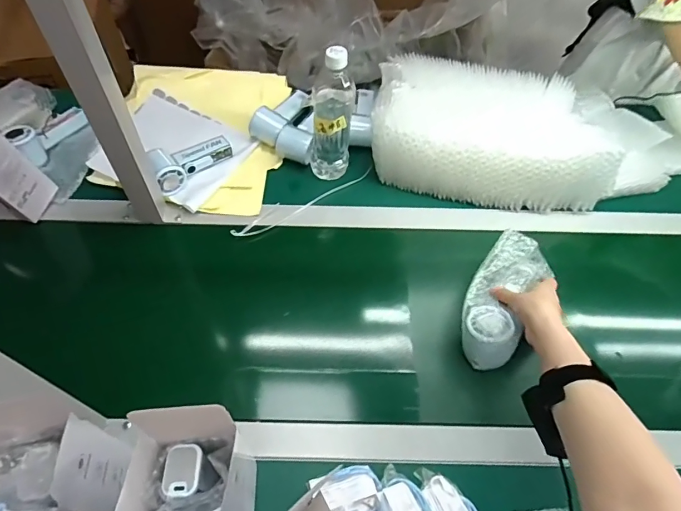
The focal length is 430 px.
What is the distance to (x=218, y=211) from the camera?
693 mm

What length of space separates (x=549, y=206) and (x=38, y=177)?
0.824 metres

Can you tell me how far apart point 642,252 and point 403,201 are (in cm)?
52.1

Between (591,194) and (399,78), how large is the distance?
14.27 inches

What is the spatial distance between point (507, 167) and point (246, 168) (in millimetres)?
425

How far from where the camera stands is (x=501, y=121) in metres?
0.781

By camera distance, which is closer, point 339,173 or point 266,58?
point 339,173

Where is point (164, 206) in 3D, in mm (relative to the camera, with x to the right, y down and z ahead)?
(-290, -81, 684)

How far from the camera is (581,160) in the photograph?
646mm

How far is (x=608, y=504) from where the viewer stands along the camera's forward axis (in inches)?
12.86

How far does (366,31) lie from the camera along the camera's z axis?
4.561 ft

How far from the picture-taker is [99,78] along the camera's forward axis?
461 mm

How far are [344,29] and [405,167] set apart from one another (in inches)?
34.67

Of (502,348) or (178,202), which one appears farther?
(178,202)

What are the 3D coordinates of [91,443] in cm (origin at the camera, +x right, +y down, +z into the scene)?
(-22.7, 17.1, 37.5)

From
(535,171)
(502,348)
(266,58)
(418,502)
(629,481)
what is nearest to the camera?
(629,481)

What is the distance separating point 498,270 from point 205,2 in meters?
1.397

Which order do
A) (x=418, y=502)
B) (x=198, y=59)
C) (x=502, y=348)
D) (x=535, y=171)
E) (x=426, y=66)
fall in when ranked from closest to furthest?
(x=418, y=502), (x=502, y=348), (x=535, y=171), (x=426, y=66), (x=198, y=59)

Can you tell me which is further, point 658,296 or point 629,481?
point 658,296

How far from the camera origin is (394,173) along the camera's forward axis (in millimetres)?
722

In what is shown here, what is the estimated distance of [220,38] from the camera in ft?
5.020

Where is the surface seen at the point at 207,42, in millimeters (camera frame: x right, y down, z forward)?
(-485, -775, 1521)

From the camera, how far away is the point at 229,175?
718mm
